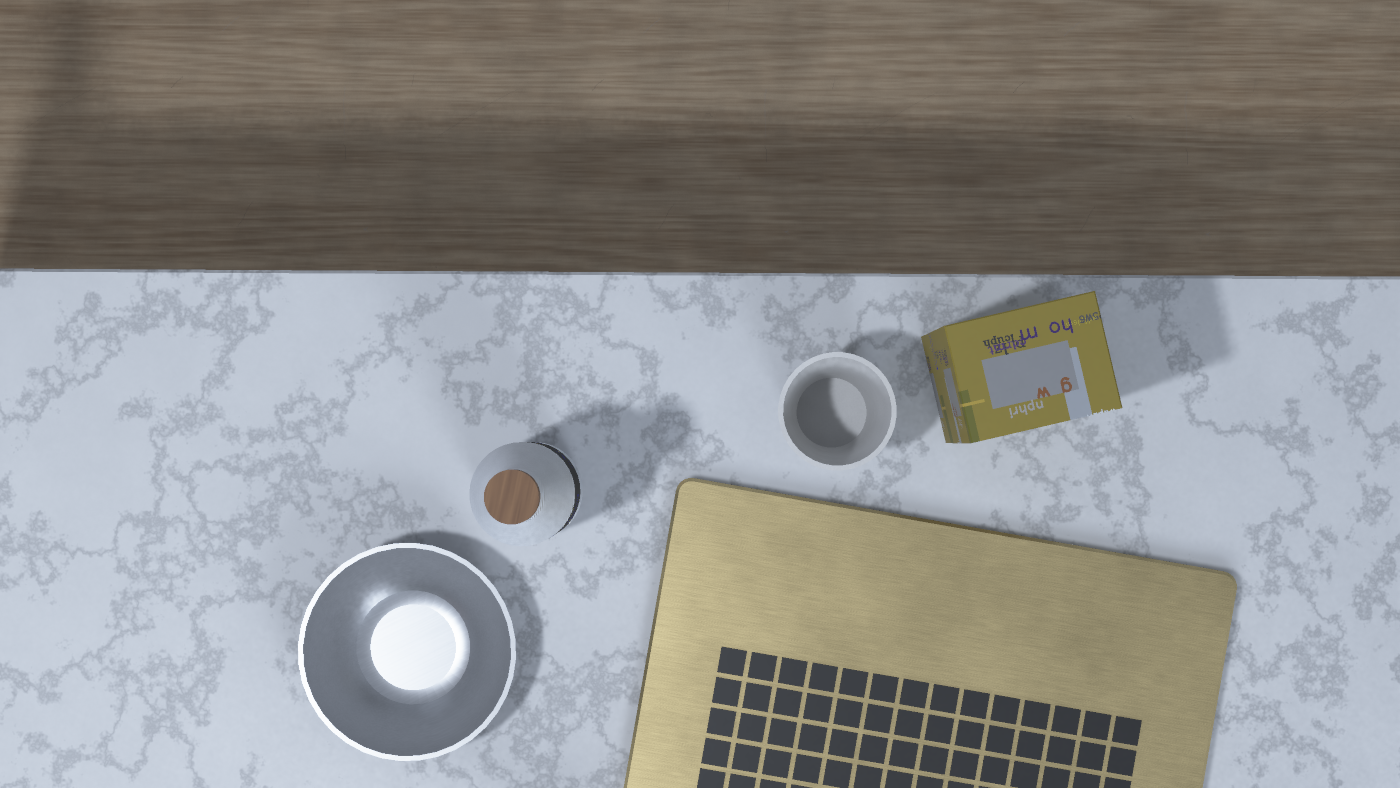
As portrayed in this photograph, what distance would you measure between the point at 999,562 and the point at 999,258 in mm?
880

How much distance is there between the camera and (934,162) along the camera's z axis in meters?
2.699

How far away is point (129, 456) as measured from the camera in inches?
73.38

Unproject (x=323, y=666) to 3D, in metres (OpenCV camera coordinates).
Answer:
(-0.231, 0.167, 1.837)

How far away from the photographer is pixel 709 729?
1.848 m

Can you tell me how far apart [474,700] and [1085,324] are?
449mm

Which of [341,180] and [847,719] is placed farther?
[341,180]

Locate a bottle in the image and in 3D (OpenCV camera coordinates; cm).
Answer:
[525, 492], at (-9.5, 5.4, 163.3)

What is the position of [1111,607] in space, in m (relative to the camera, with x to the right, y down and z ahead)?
(0.254, 0.132, 1.850)

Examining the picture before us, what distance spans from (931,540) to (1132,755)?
0.594 feet

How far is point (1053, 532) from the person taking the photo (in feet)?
6.113

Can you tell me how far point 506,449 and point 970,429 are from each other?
0.265 meters

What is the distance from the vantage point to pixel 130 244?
8.851ft

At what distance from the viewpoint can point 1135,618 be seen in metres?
1.850

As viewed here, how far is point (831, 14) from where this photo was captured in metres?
2.701

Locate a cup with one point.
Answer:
(837, 411)

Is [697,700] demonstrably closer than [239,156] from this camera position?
Yes

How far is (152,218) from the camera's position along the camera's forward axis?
2698 millimetres
